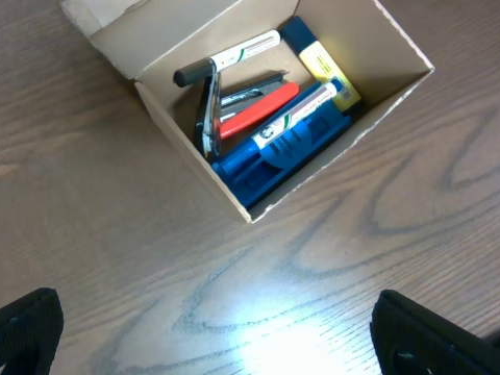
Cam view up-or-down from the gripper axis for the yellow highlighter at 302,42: up
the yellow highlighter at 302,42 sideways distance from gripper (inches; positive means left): -4
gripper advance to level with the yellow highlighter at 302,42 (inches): 12
